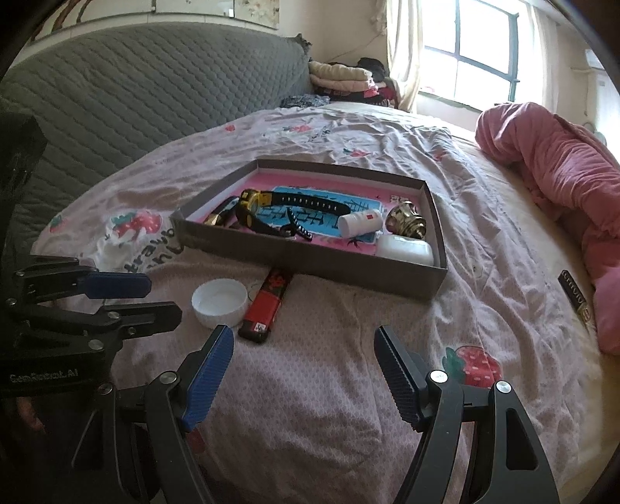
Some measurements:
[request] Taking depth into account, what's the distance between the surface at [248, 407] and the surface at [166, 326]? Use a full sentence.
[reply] The distance from the surface at [248, 407] to the surface at [166, 326] is 76 mm.
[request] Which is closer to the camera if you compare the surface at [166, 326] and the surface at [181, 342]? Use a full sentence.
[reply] Looking at the surface at [166, 326] and the surface at [181, 342], what sits nearer the lens is the surface at [166, 326].
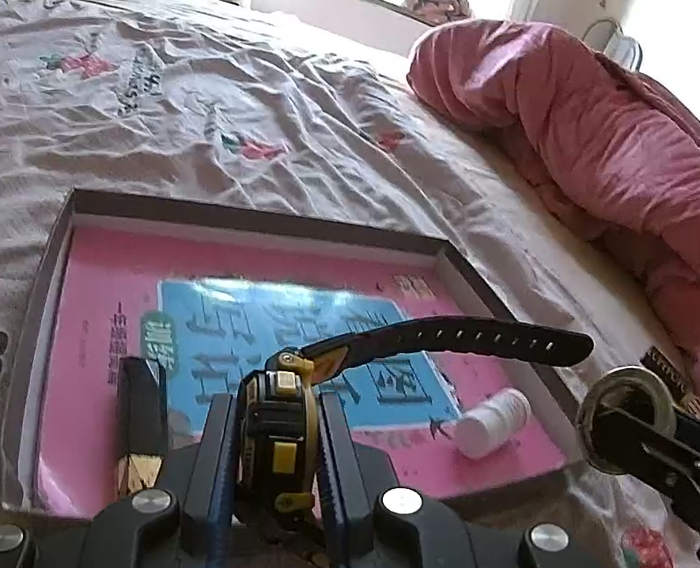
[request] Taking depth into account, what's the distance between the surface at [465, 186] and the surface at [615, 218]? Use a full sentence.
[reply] The distance from the surface at [465, 186] to the surface at [615, 218] is 278 mm.
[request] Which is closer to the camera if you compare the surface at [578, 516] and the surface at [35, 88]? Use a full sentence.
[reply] Looking at the surface at [578, 516] and the surface at [35, 88], what sits nearer the lens is the surface at [578, 516].
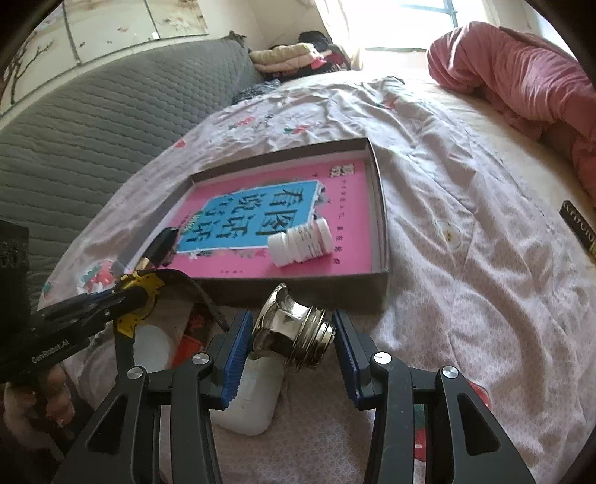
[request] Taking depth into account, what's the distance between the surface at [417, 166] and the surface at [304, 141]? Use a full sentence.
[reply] The distance from the surface at [417, 166] to the surface at [304, 141] is 219 mm.
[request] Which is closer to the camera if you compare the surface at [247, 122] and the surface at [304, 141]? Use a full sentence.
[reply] Looking at the surface at [247, 122] and the surface at [304, 141], what sits nearer the lens is the surface at [304, 141].
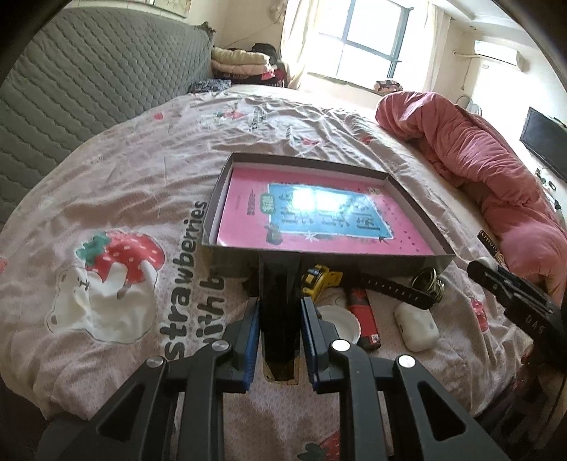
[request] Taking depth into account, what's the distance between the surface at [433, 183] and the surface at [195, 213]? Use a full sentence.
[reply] The distance from the surface at [433, 183] to the surface at [195, 213] is 668 mm.
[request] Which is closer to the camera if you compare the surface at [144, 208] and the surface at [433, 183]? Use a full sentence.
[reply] Looking at the surface at [144, 208] and the surface at [433, 183], what sits nearer the lens is the surface at [144, 208].
